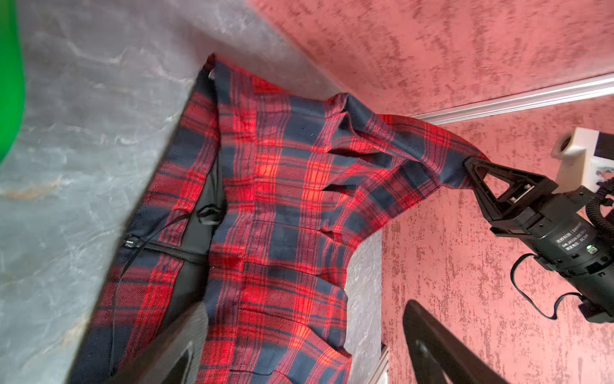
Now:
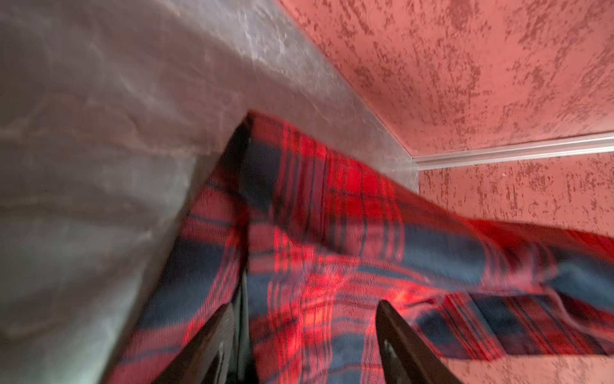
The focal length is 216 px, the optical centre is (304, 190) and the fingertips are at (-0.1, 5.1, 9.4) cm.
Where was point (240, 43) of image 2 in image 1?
[214, 22]
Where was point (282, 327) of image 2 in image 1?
[242, 182]
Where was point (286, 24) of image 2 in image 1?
[245, 9]
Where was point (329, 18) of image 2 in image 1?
[279, 3]
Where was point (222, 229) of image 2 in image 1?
[206, 124]
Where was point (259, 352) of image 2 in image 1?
[229, 196]
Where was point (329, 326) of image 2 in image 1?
[274, 184]
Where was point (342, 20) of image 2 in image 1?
[287, 5]
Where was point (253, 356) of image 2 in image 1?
[225, 197]
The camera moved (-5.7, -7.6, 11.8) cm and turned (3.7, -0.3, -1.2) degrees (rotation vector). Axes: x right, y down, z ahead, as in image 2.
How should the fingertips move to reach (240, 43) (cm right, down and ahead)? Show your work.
Match in image 1: (214, 22)
Lens distortion: small
With the camera's turn undone = (214, 22) rotated by (-3.7, 0.3, 1.2) degrees = (223, 42)
Shift in x = 223 - 240 = -17 px
Pixels from centre = 223 - 304 = -81 px
Depth = (focal length × move right - pixels from centre × move ahead) / shift = (216 × (-5.7) - (-81) × 11.8) / (-17) = (-1231.2 - (-955.8)) / (-17) = -275.4 / (-17) = 16.2 cm
Right of the camera ≈ -4.7 cm
Down from the camera ≈ -10.4 cm
Offset = (right, down, depth) - fingertips = (-4.7, -10.4, 16.2) - (-0.1, 5.1, 9.4) = (-4.6, -15.5, 6.8) cm
Is that point where the fingertips would close? no
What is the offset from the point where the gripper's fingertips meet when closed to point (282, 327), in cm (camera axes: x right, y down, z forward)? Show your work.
Match in image 1: (242, 182)
Lens distortion: small
With the camera's turn undone = (242, 182) rotated by (-3.7, 0.3, 1.2) degrees = (243, 195)
Shift in y = 195 - 327 = -132 px
Pixels from centre = 195 - 190 = 5 px
Depth = (focal length × move down - pixels from centre × move ahead) / shift = (216 × (-7.6) - 5 × 11.8) / (-132) = (-1641.6 - 59) / (-132) = -1700.6 / (-132) = 12.9 cm
Right of the camera ≈ -1.3 cm
Down from the camera ≈ 7.7 cm
Offset = (right, down, depth) - fingertips = (-1.3, 7.7, 12.9) - (-0.1, 5.1, 9.4) = (-1.2, 2.6, 3.5) cm
Is that point where the fingertips would close? no
